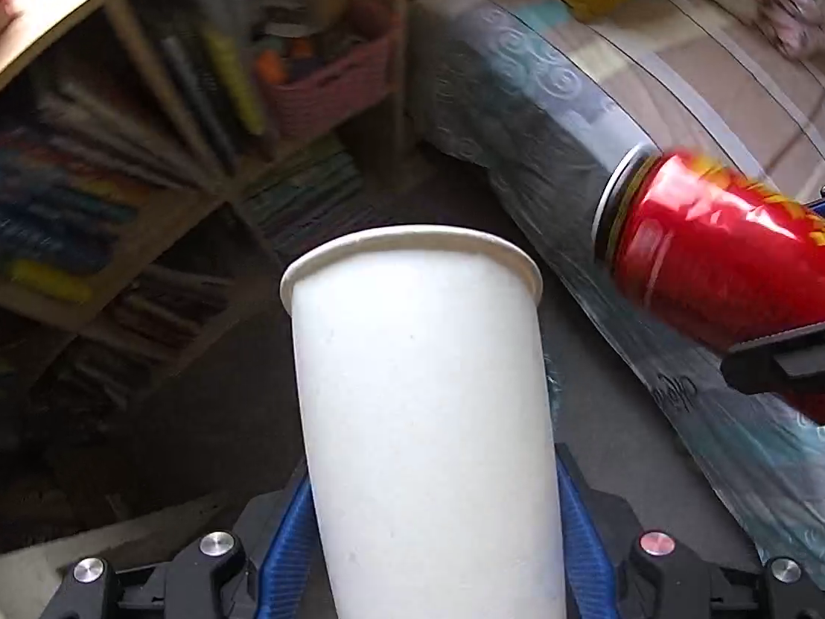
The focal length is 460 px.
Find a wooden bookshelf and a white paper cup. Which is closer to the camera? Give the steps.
Wooden bookshelf: at (170, 91), depth ≈ 32.3 cm
White paper cup: at (428, 448), depth ≈ 7.0 cm
Comparison: 7.0 < 32.3
Closer: white paper cup
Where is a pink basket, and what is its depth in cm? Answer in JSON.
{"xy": [325, 77], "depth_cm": 44.1}
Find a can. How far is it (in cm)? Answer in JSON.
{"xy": [734, 254], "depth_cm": 12.0}
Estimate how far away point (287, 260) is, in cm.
81.6
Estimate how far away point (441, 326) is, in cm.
7.5
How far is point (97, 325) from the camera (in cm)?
51.4
